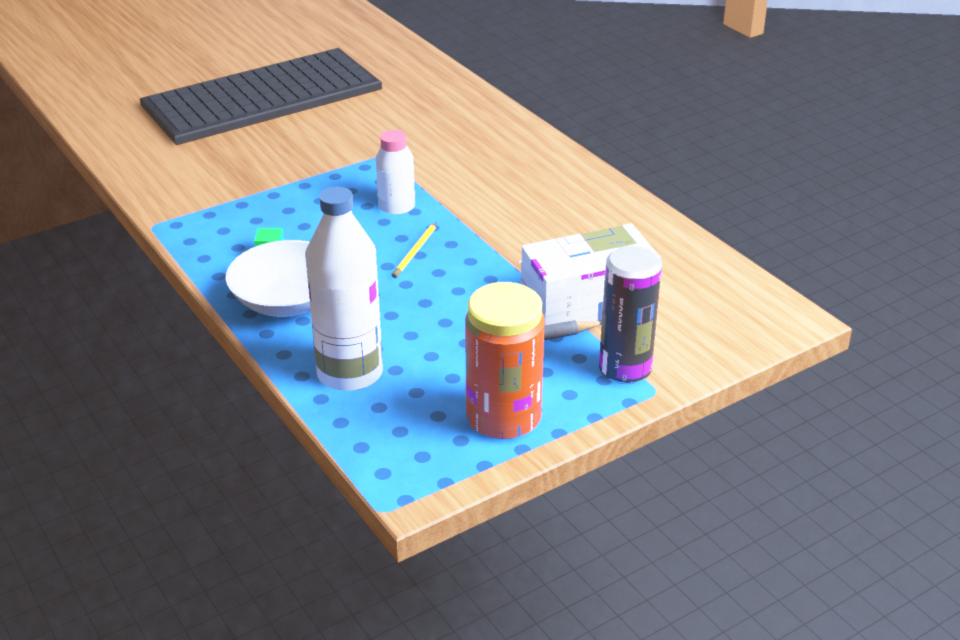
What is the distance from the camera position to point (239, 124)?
5.644 ft

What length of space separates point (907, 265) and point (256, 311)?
163.9cm

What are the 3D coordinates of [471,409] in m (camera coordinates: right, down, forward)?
(-0.008, 0.084, 1.225)

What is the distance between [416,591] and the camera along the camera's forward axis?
6.299 ft

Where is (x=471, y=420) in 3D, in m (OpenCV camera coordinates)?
(-0.008, 0.094, 1.233)

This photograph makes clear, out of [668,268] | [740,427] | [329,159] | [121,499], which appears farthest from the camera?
[740,427]

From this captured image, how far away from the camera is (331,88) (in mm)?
1780

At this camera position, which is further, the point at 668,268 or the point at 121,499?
the point at 121,499

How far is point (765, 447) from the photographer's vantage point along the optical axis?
2.17 m

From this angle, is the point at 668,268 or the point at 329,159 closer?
the point at 668,268

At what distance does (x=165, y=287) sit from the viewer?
2545 millimetres

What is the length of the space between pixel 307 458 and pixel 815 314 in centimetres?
102.1

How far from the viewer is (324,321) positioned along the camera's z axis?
1.25 m

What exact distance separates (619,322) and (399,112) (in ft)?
2.07

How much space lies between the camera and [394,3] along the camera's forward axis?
3647mm

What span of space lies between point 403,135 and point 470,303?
405mm

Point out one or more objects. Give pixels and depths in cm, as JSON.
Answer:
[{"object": "can", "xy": [629, 314], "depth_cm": 124.1}, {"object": "bottle", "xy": [394, 173], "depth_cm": 152.0}]

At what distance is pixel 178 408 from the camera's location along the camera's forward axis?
225.4 cm
